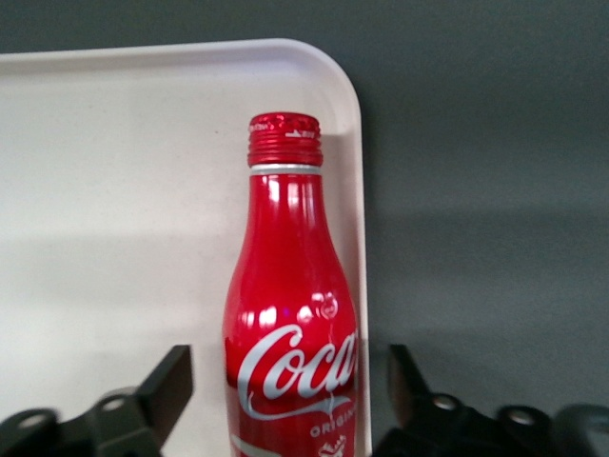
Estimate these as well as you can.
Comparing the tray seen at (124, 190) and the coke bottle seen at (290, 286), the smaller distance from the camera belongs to the coke bottle.
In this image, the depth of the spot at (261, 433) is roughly 0.129 m.
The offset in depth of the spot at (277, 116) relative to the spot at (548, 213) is -0.039 m.
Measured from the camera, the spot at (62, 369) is 0.179 m away.
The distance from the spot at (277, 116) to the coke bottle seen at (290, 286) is 0.061 m.
